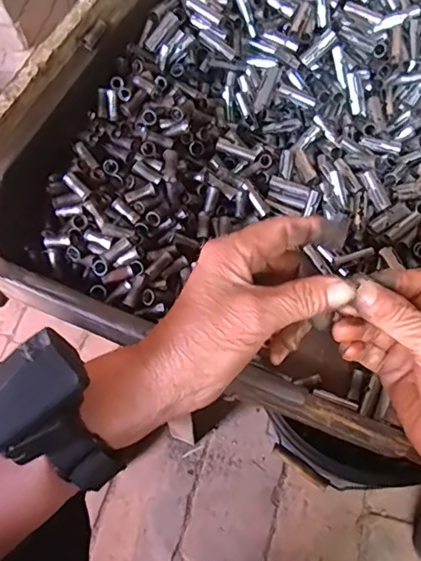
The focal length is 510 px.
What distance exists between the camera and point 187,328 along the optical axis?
27.5 centimetres

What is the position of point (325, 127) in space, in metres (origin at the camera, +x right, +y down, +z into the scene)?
(0.113, -0.150, 0.486)

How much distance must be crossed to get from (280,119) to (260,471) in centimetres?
50.4

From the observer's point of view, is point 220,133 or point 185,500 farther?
point 185,500

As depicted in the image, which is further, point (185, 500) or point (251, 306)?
point (185, 500)

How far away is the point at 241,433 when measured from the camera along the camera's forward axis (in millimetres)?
768

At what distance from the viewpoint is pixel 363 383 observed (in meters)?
0.396

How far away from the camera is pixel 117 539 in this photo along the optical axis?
72.0 cm

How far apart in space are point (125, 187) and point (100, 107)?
0.232 feet

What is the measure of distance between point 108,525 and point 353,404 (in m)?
0.488

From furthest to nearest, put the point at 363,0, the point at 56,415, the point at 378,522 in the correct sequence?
the point at 378,522
the point at 363,0
the point at 56,415

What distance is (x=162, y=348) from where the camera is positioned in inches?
10.80

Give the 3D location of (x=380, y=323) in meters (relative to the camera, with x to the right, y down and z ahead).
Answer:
(0.097, 0.024, 0.281)

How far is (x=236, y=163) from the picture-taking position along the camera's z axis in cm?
46.5

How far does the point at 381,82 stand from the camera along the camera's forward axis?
0.477m

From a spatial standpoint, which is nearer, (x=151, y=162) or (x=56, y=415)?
(x=56, y=415)

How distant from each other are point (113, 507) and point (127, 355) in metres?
0.539

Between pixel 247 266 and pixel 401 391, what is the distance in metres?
0.126

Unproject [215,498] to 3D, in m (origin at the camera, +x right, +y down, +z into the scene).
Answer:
(0.009, 0.313, 0.733)

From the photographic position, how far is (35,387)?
0.235 m

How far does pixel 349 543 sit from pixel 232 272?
0.578 meters

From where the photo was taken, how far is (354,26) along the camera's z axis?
468 millimetres

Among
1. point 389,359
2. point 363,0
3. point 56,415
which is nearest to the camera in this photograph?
point 56,415
